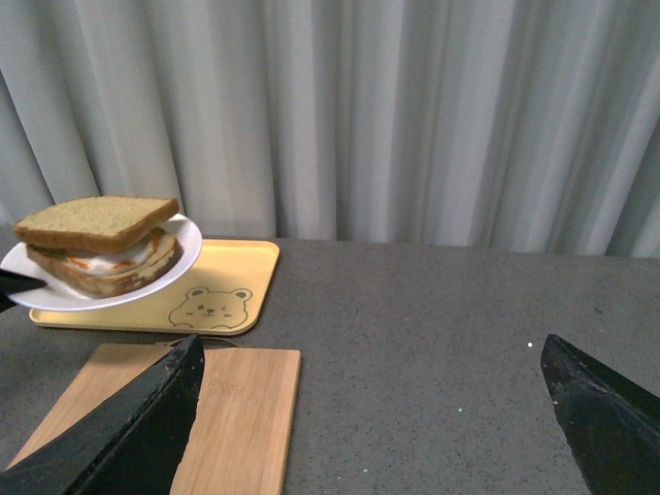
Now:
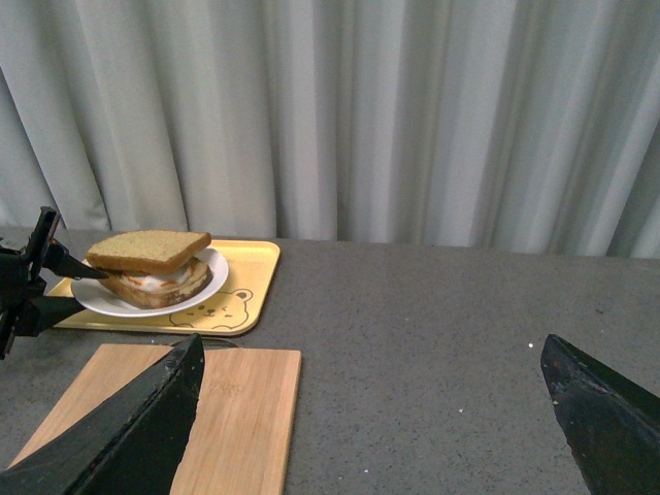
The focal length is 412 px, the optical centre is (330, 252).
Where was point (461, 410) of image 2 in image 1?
[460, 410]
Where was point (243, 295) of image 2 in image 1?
[243, 295]
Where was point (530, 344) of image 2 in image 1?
[529, 344]
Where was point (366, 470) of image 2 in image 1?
[365, 470]
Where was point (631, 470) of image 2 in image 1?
on the gripper
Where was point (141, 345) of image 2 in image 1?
[141, 346]
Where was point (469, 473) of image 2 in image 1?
[468, 473]
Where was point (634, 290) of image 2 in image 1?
[633, 289]
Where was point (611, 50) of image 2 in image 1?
[609, 49]
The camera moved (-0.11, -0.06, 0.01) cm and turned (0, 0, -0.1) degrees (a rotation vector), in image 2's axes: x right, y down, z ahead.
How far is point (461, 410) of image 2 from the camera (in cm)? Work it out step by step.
Same point in image 1: (460, 410)
Lens distortion: small
Corrected for the turn = (460, 410) rotated by (0, 0, 0.1) degrees = (460, 410)
Disparity in x = 460 − 461 = -1 px, too small to triangulate
Estimated depth ≈ 41.9 cm
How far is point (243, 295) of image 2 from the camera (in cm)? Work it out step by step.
Same point in image 1: (243, 295)
Lens distortion: small
Corrected for the turn = (243, 295) rotated by (0, 0, 0.1) degrees = (243, 295)
Disparity in x = 243 − 243 = 0 px, too small to triangulate
Estimated depth ≈ 58.8 cm
